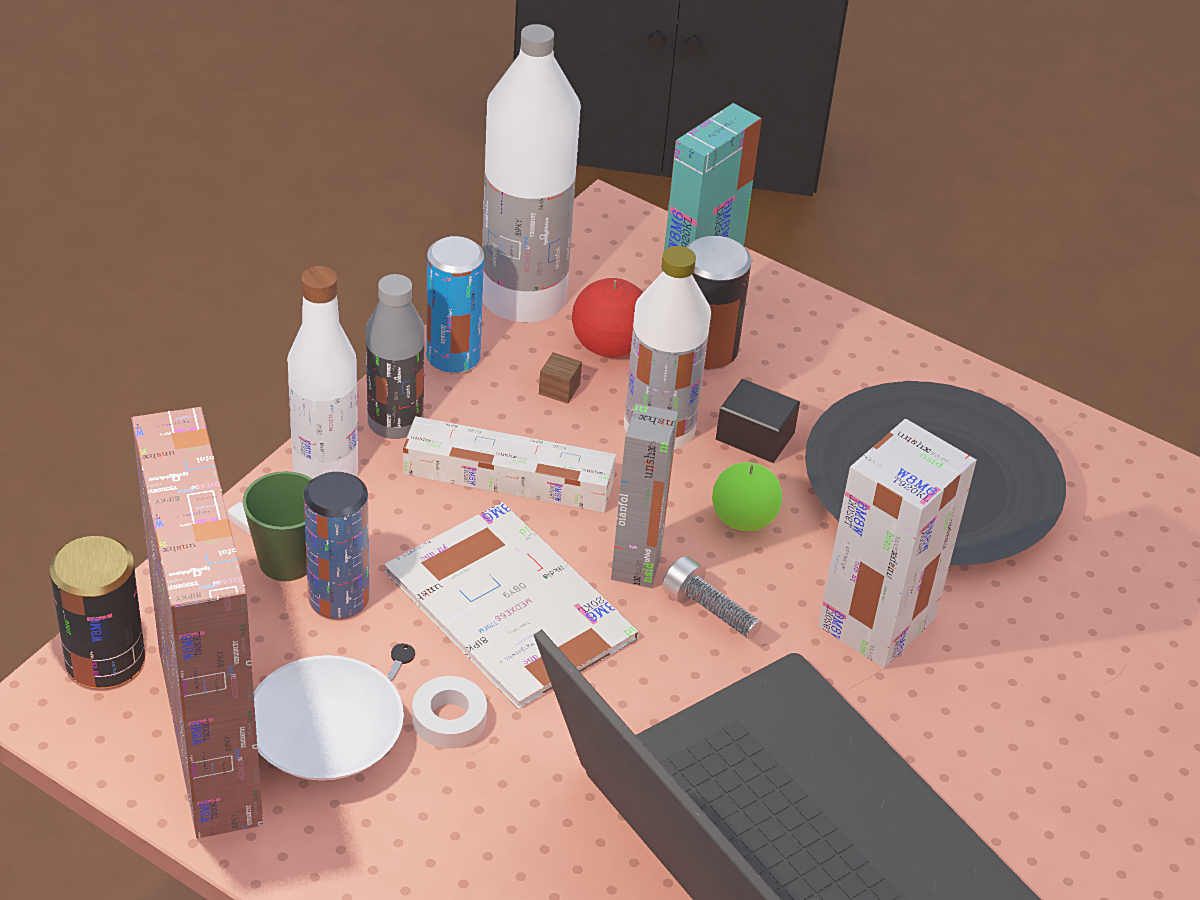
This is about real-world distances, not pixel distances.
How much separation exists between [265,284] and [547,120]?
1.553 m

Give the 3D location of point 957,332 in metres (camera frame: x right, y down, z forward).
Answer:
(0.579, -0.190, 3.503)

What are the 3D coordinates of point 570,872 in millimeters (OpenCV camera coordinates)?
(-23, 331, 1695)

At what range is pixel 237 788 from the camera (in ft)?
5.463

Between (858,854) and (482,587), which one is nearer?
(858,854)

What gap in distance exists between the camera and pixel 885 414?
208.6 centimetres

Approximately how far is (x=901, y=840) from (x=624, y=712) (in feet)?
0.835

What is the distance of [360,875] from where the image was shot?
66.14 inches

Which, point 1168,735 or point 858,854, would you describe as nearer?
point 858,854

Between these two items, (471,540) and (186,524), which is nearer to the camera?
(186,524)

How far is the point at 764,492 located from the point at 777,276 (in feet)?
1.238

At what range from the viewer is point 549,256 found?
6.938 ft

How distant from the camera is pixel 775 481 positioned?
195.3cm

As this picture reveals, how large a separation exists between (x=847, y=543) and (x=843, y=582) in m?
0.046

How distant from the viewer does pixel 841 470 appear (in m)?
2.028

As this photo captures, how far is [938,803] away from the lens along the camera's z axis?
5.746 ft

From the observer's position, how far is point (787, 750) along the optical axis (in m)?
1.781

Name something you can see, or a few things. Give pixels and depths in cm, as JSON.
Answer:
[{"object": "bottle", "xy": [529, 183], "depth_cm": 204.6}]
